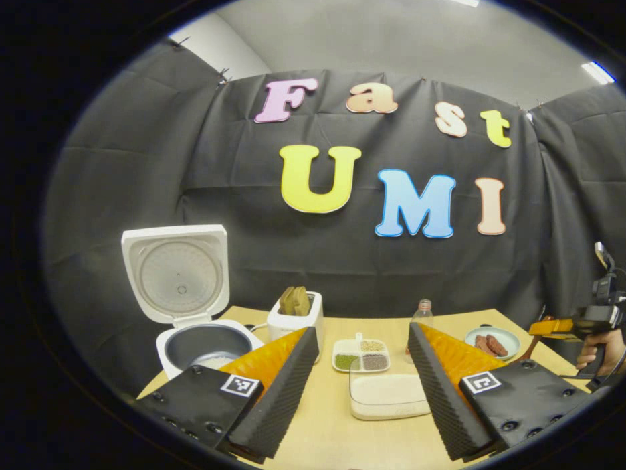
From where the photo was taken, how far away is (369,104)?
2.751 ft

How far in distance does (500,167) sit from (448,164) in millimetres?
317

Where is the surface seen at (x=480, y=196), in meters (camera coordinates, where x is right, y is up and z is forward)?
(0.758, 0.212, 0.746)

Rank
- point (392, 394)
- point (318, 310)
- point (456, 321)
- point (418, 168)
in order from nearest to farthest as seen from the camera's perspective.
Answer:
point (392, 394) → point (318, 310) → point (456, 321) → point (418, 168)

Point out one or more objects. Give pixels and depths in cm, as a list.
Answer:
- white rice cooker [200, 327]: 45.4 cm
- white toaster [294, 318]: 54.6 cm

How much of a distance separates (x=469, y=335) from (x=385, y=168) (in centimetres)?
84.3

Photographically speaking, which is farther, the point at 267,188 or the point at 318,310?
the point at 267,188

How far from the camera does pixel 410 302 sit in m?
0.871

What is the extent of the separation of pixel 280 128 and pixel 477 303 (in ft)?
4.489

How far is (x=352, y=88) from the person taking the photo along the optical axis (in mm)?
839

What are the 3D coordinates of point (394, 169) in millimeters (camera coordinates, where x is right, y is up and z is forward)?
(345, 331, 839)

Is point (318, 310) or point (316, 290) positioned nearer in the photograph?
point (318, 310)

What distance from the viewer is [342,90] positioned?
0.851 meters

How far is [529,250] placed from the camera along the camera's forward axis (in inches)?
24.68

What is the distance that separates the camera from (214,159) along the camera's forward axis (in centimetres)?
93.9

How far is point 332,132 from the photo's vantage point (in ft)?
2.876

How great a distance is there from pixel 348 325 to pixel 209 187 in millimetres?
948

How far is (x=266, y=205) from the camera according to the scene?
3.027 ft
